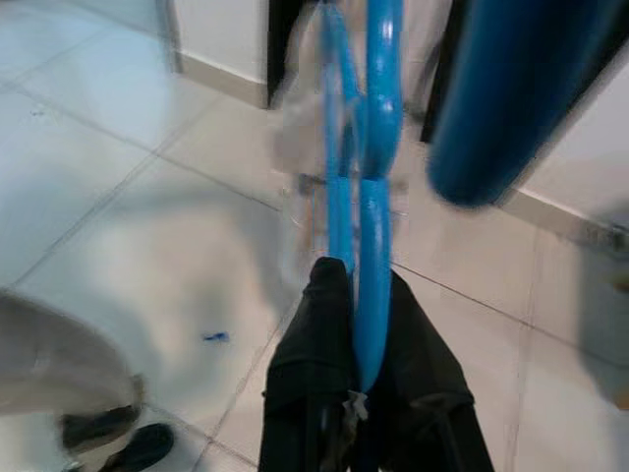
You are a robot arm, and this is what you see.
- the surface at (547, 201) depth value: 108 cm
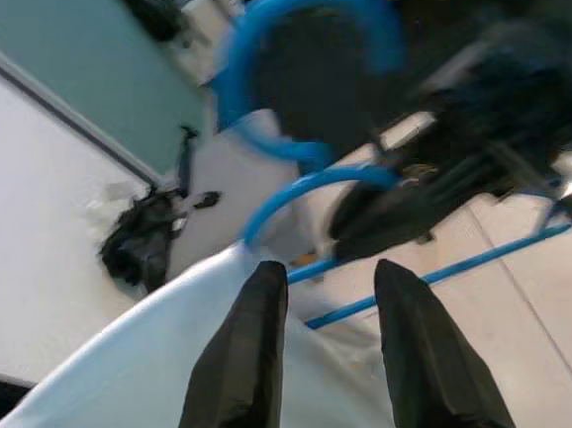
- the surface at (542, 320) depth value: 84 cm
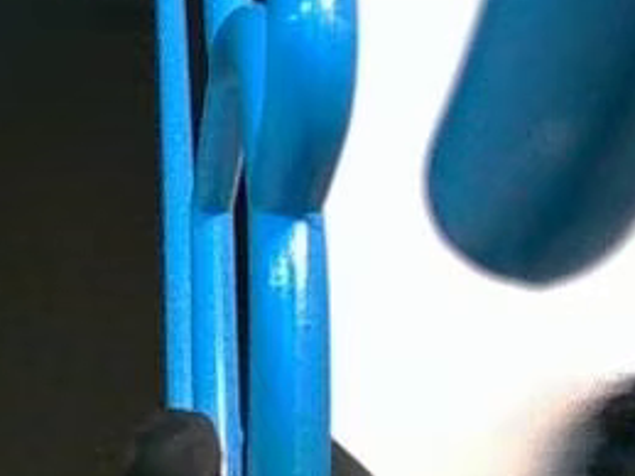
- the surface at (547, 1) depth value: 9 cm
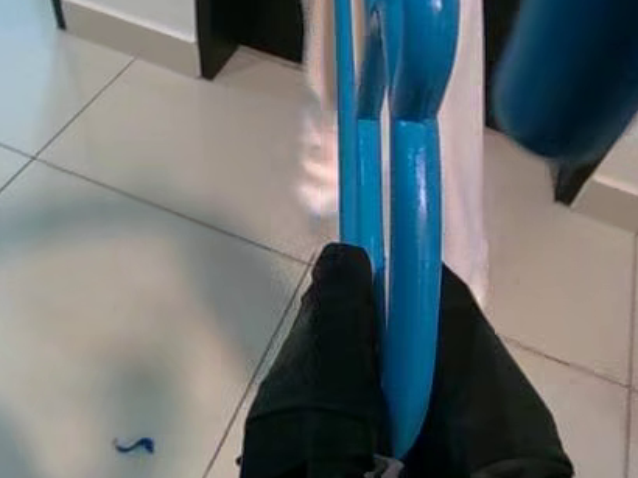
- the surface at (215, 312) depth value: 100 cm
